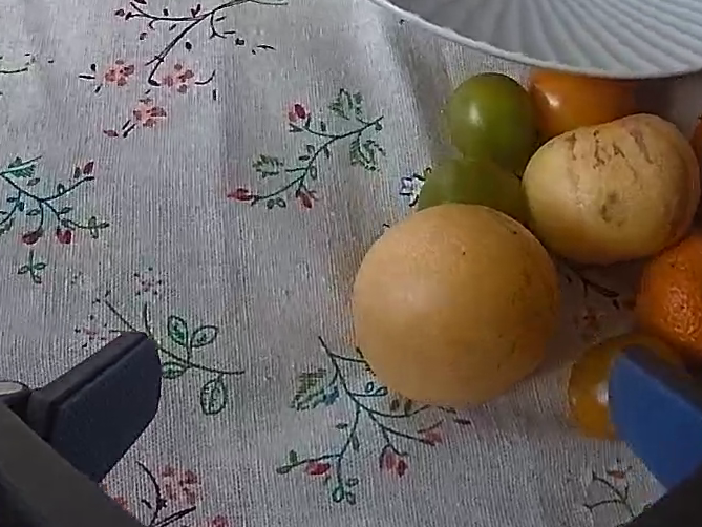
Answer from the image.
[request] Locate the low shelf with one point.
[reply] No low shelf in view.
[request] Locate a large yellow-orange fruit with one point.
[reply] column 455, row 307
